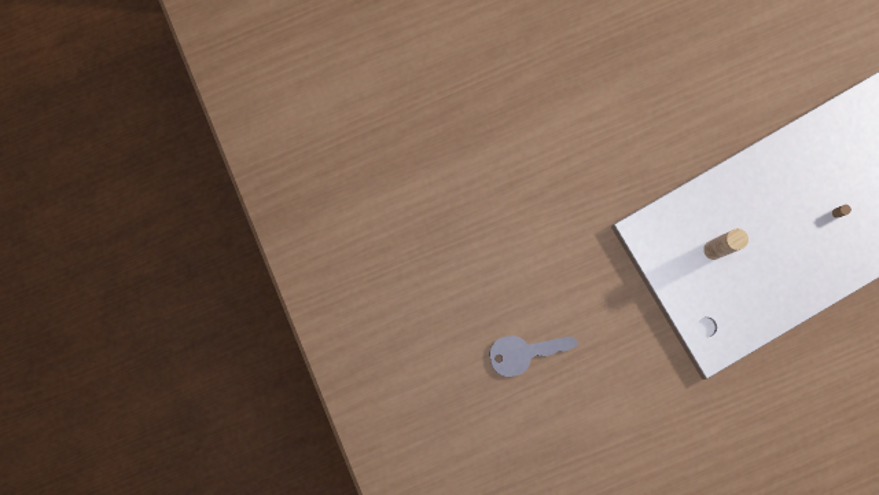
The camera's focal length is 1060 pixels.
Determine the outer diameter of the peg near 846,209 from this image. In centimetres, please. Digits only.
0.5
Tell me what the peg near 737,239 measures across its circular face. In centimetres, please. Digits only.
0.9
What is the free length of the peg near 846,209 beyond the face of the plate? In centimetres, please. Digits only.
1.1
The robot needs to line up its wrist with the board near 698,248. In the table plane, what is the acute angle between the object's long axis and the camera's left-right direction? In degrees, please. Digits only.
30
